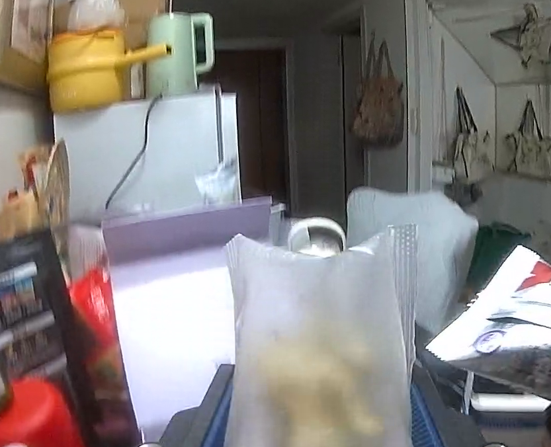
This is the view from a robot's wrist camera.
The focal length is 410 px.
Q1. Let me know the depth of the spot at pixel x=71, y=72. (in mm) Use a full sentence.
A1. In this image, the depth of the spot at pixel x=71, y=72 is roughly 897 millimetres.

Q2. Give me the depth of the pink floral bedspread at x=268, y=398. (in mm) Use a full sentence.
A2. I don't see any pink floral bedspread in this image.

